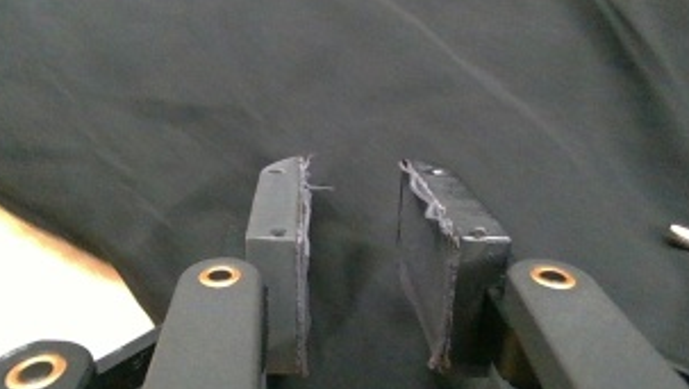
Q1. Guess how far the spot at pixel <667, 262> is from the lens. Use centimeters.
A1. I'd say 16.1cm.

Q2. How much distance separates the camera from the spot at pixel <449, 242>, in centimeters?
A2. Depth: 7.8cm.

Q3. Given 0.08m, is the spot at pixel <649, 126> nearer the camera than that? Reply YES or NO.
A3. NO

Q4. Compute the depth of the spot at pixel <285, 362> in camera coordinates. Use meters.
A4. About 0.081m from the camera.

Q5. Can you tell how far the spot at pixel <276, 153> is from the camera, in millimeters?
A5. 157mm from the camera.

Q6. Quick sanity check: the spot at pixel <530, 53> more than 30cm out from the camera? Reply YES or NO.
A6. NO

